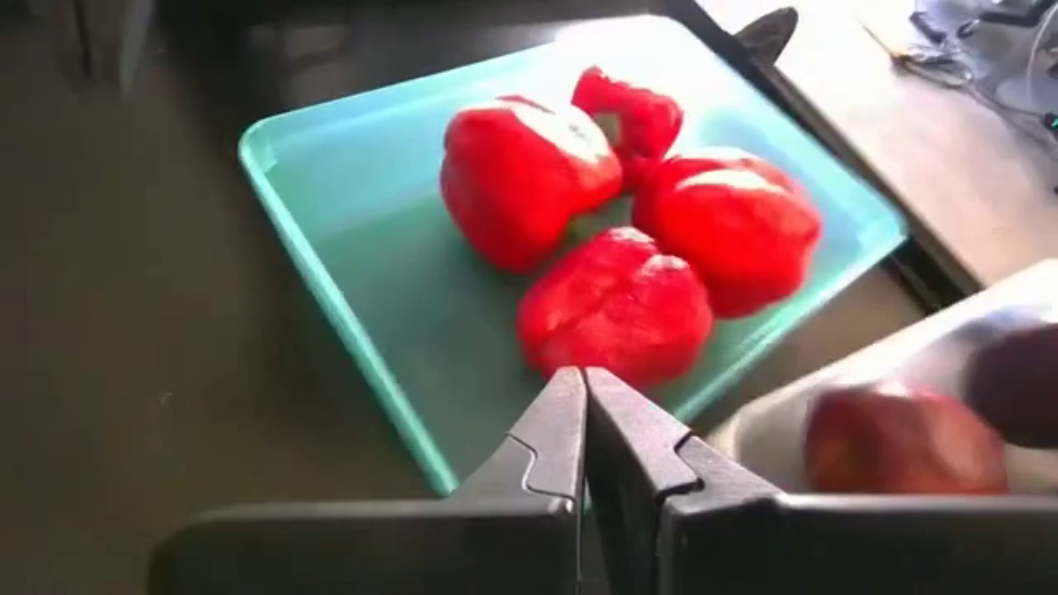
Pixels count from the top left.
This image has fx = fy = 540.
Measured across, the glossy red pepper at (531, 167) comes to 3.3 in.
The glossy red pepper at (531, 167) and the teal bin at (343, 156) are 4.6 in apart.
